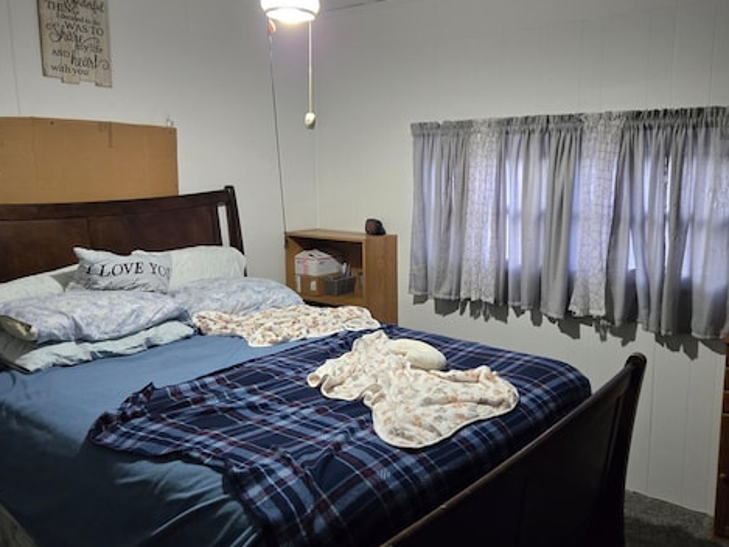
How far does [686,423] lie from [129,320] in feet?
8.39

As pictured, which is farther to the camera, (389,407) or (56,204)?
(56,204)

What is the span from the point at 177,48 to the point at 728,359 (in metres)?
3.19

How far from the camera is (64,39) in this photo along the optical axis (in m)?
3.11

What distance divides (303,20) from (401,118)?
170cm

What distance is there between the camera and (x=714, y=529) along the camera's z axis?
2640 mm

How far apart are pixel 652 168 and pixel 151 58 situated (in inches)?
104

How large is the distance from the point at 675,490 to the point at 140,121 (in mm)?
3318

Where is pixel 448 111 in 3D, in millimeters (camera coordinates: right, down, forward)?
(490, -946, 3619)

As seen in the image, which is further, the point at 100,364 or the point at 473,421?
the point at 100,364

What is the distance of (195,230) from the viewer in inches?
142

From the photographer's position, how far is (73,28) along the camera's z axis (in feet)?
10.3

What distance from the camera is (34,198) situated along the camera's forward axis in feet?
10.0

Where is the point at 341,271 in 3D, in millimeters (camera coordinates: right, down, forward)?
(-151, -17, 4197)

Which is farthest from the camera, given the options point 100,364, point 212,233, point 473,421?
point 212,233

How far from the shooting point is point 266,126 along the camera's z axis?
4.06 m

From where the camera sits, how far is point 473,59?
11.4 feet

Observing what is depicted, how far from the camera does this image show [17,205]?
2.95 m

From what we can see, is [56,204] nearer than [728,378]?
No

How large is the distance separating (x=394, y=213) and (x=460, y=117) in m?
0.73

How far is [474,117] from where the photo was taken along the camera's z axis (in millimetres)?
3510

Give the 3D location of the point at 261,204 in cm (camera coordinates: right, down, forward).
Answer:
(-65, -45, 408)

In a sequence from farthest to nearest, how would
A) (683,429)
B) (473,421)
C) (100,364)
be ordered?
(683,429)
(100,364)
(473,421)
